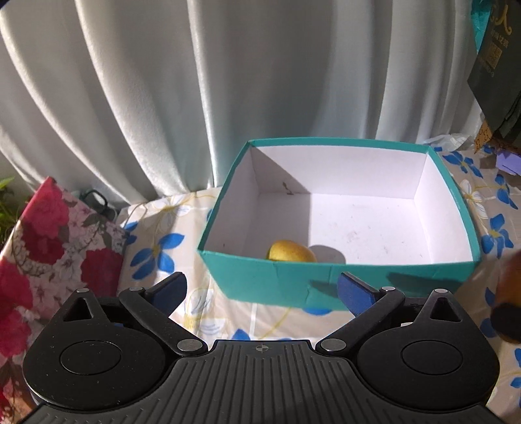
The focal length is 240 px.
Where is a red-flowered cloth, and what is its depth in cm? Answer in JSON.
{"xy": [62, 248], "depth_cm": 27.2}
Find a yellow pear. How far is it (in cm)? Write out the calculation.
Location: (290, 250)
Opposite edges: (268, 249), (312, 251)
Size in pixels = sqrt((312 - 268)^2 + (251 - 249)^2) = 44 px
True size ≈ 5.2 cm
Depth = focal length * true size / size in pixels = 240 * 5.2 / 44 = 28.4 cm
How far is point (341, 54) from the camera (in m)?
0.331
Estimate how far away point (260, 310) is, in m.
0.286
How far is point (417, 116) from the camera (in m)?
0.416
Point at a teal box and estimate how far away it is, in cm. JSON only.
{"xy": [378, 211], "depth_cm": 36.0}
